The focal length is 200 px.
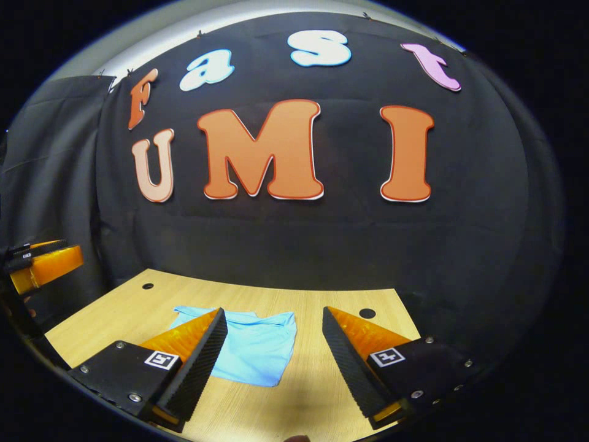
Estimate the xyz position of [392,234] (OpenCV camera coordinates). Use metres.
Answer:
(0.287, 0.041, 0.524)

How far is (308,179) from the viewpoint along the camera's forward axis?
505 millimetres

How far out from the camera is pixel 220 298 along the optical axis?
1.845 ft

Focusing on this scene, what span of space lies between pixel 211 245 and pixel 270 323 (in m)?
0.348

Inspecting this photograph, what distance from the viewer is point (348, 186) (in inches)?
19.64

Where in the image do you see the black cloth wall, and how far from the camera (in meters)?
(306, 246), 0.573 meters

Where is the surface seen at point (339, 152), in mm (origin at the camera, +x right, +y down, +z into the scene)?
(121, -200, 473)

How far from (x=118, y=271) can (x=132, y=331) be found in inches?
17.22

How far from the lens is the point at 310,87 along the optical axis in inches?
16.75

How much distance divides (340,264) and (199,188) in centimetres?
51.5

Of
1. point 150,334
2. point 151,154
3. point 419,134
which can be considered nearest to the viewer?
point 150,334

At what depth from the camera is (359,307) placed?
52.8 cm

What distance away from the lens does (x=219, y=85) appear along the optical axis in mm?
448

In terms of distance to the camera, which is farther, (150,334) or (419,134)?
(419,134)

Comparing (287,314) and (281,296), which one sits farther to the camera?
(281,296)

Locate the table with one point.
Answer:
[134, 307]

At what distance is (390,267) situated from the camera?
561mm

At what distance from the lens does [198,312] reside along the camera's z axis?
461mm

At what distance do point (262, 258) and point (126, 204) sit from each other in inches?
25.92
